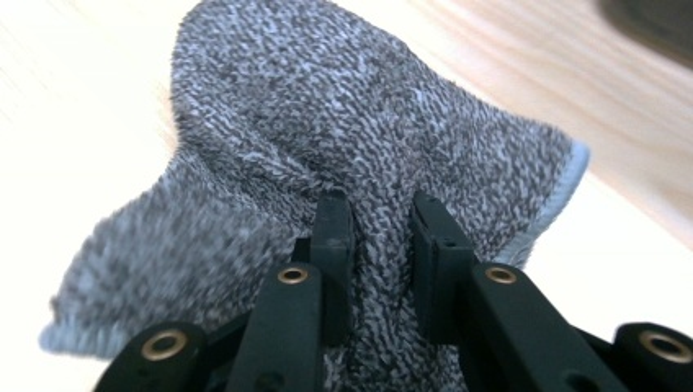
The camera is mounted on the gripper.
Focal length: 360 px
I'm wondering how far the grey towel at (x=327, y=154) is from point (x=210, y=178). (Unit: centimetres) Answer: They're about 4 centimetres apart.
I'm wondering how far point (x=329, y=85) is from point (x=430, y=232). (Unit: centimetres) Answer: They're about 6 centimetres apart.
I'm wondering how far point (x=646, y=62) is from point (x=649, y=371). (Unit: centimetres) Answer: They're about 18 centimetres apart.
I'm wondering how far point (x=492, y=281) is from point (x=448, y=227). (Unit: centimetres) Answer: They're about 2 centimetres apart.
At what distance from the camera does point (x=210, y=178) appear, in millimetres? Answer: Its depth is about 111 millimetres.
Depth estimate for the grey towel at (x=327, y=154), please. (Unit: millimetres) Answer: 100 millimetres, roughly.
